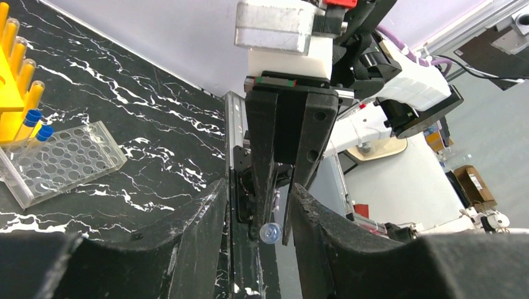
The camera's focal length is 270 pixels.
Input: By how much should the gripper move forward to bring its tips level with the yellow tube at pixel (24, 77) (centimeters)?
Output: 20.1 centimeters
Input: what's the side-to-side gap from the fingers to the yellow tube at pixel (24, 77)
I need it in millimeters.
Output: 293 millimeters left
